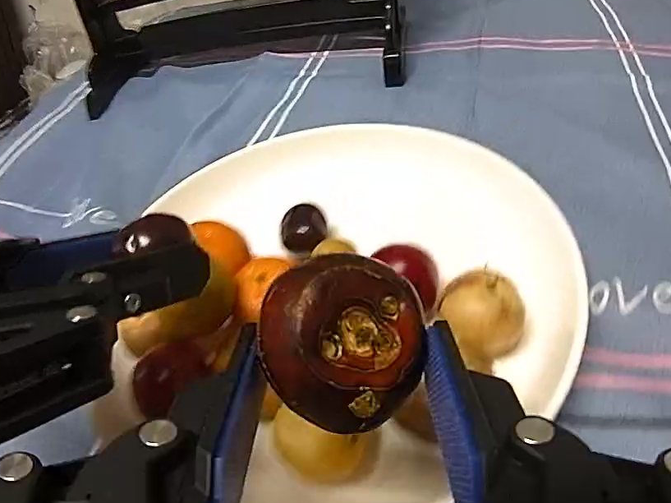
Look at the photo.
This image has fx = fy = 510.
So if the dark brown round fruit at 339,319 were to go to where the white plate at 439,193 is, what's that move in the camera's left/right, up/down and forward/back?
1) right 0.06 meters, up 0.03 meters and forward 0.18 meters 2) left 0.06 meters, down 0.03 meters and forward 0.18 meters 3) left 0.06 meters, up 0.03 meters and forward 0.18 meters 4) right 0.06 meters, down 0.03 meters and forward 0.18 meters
1)
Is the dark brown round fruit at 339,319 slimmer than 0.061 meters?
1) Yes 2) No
1)
